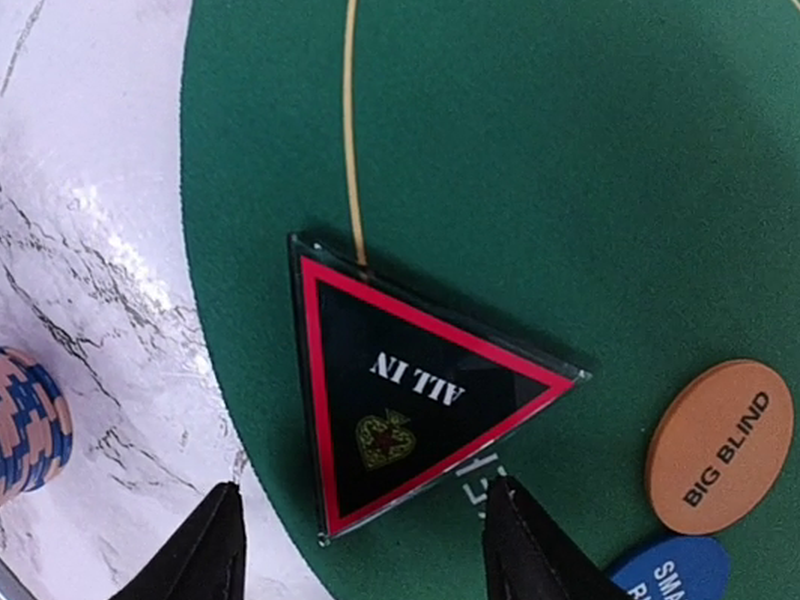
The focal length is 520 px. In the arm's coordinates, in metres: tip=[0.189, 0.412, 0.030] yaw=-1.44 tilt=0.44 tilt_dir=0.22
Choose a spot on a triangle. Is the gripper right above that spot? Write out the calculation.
Triangle: pixel (411, 385)
Going straight down, the gripper lands at: (368, 491)
Offset right in the picture ≈ 0.009 m
Offset up in the picture ≈ 0.024 m
Picture right, in the arm's axes = (cos(yaw), sin(yaw)) = (cos(-1.44), sin(-1.44)) = (0.130, -0.991)
Picture up, in the arm's axes = (-sin(yaw), cos(yaw)) = (0.991, 0.130)
Move = offset right × picture right + offset up × picture up = 0.009 × (0.130, -0.991) + 0.024 × (0.991, 0.130) = (0.025, -0.006) m
Target = tip + move = (0.189, 0.412) + (0.025, -0.006) = (0.214, 0.406) m
Length of the move = √(0.025² + (-0.006)²) = 0.026 m
Lined up (within 0.02 m)? 0.026 ≥ 0.02, so no
